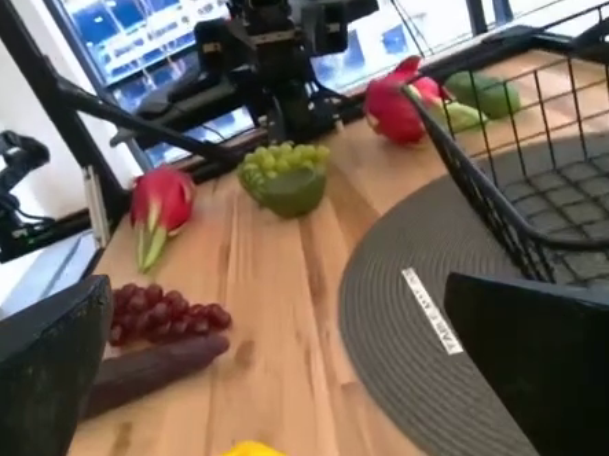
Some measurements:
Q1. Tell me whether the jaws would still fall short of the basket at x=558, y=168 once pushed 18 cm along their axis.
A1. Yes

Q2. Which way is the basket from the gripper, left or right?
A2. Right

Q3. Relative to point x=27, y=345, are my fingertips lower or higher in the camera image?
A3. Higher

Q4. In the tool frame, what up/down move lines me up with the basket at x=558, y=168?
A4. Down: 4.6 cm

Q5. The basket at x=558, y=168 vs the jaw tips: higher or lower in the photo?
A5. Higher

